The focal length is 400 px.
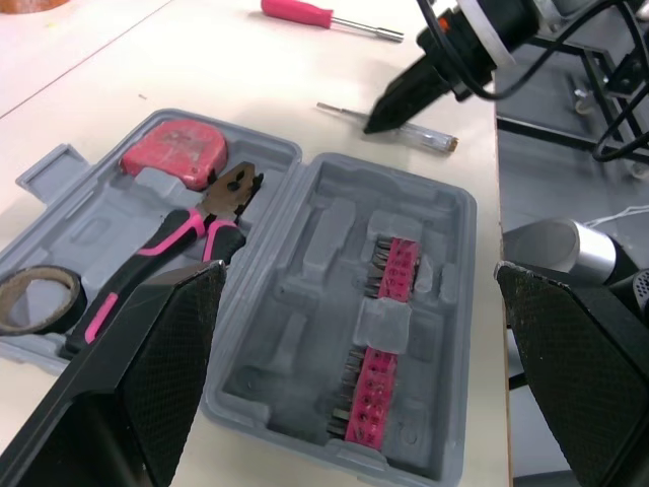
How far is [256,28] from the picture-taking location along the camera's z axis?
1.478 feet

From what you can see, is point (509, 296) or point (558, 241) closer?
point (509, 296)

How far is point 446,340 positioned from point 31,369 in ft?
0.669

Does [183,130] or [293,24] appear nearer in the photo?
[183,130]

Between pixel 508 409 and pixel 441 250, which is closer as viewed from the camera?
pixel 508 409

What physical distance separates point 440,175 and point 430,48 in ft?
0.311

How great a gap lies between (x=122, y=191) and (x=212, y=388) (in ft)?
0.493

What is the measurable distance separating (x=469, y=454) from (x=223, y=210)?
0.188m

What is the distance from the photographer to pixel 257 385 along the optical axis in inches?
7.46

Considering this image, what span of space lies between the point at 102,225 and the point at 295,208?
11.7cm

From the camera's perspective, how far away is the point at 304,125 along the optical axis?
0.341 metres

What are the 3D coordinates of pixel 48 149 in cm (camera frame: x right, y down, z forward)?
(-19.9, -6.6, 28.3)

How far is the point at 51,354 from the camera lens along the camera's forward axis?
17.9 cm

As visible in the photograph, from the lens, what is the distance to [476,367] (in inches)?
8.48

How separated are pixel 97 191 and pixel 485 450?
0.265 meters

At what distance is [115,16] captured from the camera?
1.429ft

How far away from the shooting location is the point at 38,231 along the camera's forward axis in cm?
22.1

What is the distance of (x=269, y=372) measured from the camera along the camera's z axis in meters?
0.195

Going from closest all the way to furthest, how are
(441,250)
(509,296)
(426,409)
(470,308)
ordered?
1. (509,296)
2. (426,409)
3. (470,308)
4. (441,250)

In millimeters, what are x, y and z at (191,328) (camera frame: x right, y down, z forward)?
(-26, 17, 76)

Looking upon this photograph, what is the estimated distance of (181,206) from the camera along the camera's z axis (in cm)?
25.2

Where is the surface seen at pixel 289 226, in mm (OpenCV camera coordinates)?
(-22, -9, 245)

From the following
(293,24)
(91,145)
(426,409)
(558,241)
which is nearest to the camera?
(426,409)
